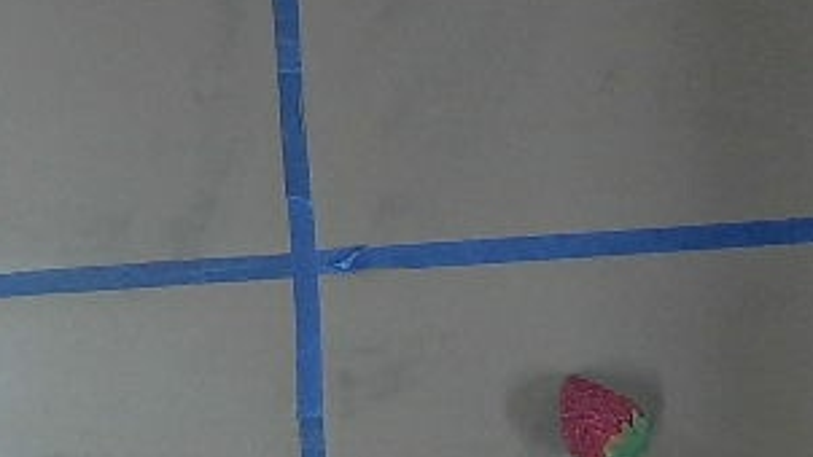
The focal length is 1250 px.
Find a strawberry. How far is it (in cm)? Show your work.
Location: (607, 431)
Edge pixels: (561, 408), (645, 450)
Apparent size = sqrt((645 - 561)^2 + (450 - 408)^2) = 94 px
Real size: about 3.5 cm
Distance from the camera = focal length * real size / apparent size = 1250 * 3.5 / 94 = 46.5 cm
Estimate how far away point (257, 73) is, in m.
0.488
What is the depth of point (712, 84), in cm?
48.8
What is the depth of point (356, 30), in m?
0.486
